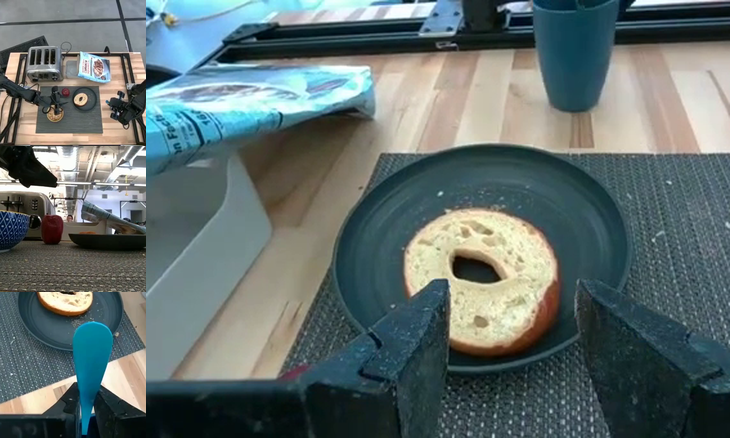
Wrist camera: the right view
Q: What tool-frame translation puts the tip on the dark blue cup near (x=576, y=46)?
A: Right: 78 mm, then up: 79 mm, then forward: 305 mm
Q: Which side would I find the dark round plate near (x=601, y=228) on relative to my fingers, left or right?
A: Right
Q: What's the forward offset of the pale tray near (x=151, y=260) from the fingertips along the tool axis?
A: 206 mm
Q: Quick check: fingertips to the dark round plate near (x=601, y=228), along the approach axis, how far?
A: 178 mm
